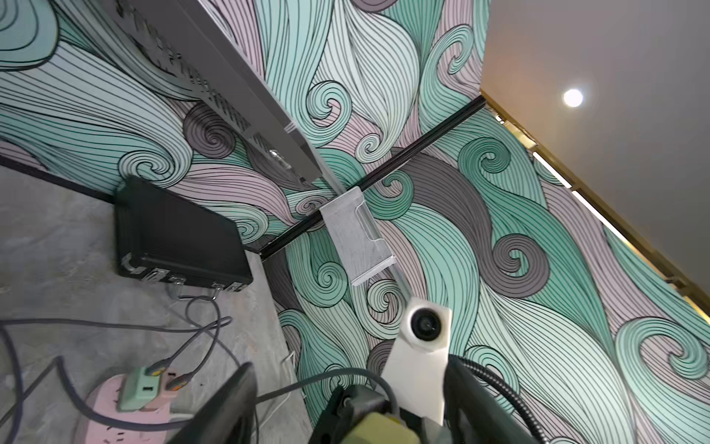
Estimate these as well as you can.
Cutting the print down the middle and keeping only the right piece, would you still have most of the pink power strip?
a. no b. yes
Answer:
a.
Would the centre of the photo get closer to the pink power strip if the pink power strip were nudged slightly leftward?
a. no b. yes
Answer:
a.
